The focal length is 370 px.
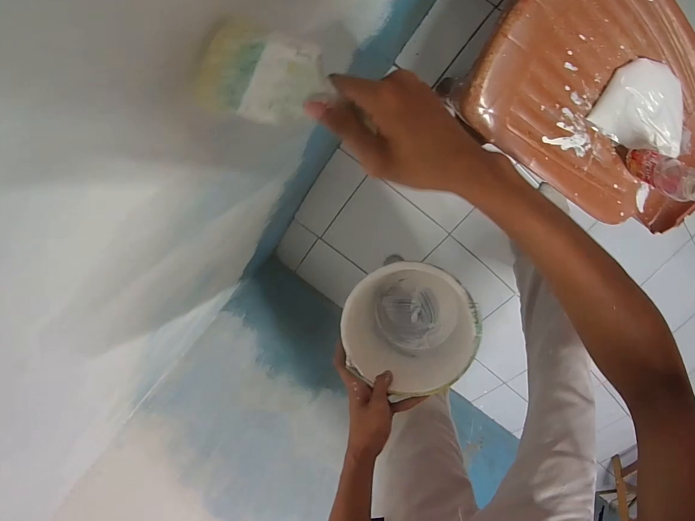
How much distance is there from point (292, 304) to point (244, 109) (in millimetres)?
967

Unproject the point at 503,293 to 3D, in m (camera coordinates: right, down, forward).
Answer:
(0.473, 0.094, 1.038)

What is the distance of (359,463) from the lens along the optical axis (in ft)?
1.376

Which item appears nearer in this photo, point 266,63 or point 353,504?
point 266,63

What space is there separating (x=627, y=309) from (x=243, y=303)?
99.2cm

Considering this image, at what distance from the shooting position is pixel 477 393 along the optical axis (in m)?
1.277

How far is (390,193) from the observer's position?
1.043 m

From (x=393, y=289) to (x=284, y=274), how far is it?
27.89 inches

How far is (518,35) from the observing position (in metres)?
0.398

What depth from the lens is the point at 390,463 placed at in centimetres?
60.5

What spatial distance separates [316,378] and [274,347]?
0.504 ft

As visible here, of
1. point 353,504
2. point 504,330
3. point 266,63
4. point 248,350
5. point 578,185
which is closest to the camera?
point 266,63

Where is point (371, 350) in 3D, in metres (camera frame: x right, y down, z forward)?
(0.035, 0.130, 0.519)

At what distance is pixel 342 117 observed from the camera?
238mm

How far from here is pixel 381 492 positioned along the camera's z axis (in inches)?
21.75

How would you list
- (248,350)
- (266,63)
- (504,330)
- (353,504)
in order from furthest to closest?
(504,330) > (248,350) > (353,504) > (266,63)

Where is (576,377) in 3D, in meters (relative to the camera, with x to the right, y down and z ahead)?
(0.361, 0.174, 0.468)

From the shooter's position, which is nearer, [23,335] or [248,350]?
[23,335]

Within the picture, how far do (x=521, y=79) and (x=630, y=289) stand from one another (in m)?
0.360

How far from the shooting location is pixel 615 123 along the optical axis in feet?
1.374

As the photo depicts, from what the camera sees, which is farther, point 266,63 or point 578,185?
point 578,185

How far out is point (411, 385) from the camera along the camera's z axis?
1.551 ft

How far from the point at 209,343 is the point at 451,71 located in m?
0.930
